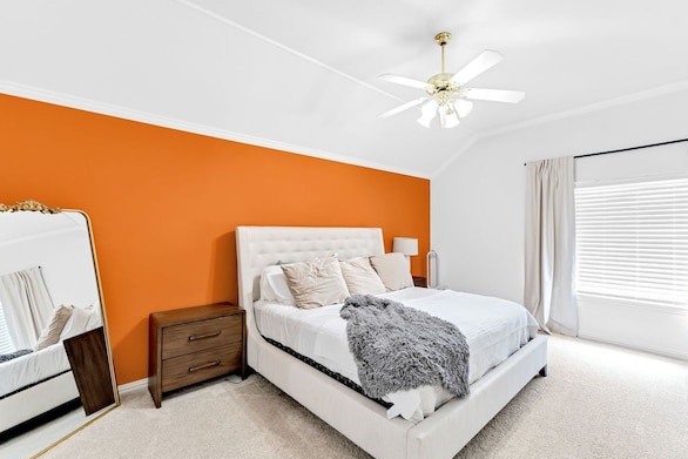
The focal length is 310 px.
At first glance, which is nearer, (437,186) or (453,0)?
(453,0)

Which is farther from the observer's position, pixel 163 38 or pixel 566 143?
pixel 566 143

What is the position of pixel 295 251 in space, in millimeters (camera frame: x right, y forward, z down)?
(-530, 3468, 248)

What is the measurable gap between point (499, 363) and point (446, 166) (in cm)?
359

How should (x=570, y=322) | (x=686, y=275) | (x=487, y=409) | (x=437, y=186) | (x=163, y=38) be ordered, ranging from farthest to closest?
(x=437, y=186), (x=570, y=322), (x=686, y=275), (x=163, y=38), (x=487, y=409)

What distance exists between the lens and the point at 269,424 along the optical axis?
7.02 feet

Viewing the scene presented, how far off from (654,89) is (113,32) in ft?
16.0

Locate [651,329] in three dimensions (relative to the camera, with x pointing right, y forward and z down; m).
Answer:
(3.32, 3.21, 1.08)

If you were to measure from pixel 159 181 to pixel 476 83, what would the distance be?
10.3 feet

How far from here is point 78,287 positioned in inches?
89.2

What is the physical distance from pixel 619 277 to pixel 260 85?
14.3ft

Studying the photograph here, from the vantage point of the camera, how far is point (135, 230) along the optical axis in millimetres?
2653

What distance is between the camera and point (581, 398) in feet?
7.68

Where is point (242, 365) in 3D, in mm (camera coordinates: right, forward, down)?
(-884, 2772, 1197)

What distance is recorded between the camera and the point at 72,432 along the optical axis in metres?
2.09

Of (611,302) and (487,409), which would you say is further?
(611,302)

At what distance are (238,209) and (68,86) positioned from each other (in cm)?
152

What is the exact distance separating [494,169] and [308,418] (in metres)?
4.00

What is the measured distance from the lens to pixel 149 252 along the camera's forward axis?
107 inches

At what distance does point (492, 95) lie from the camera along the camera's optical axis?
212 cm

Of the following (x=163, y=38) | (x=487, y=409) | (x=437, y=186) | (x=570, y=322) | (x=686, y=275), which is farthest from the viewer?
(x=437, y=186)

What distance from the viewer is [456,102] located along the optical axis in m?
2.20

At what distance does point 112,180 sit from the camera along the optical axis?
2.56 metres
